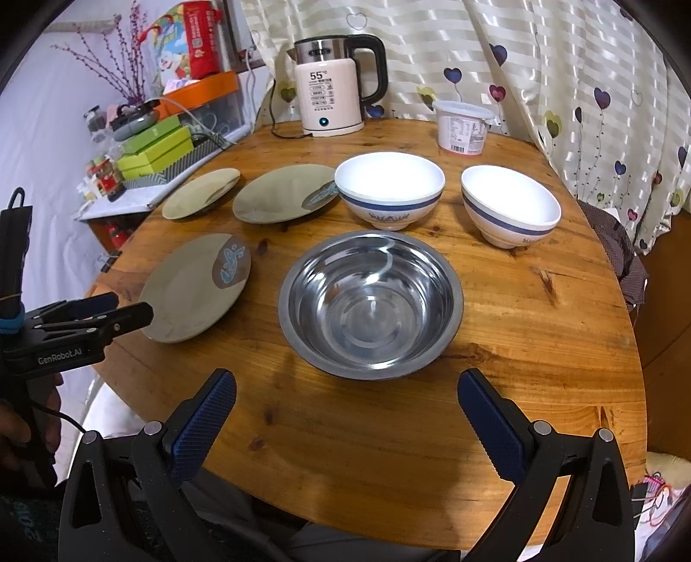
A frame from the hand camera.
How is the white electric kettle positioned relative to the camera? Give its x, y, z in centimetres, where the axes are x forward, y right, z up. 38.6, -3.4, 43.8
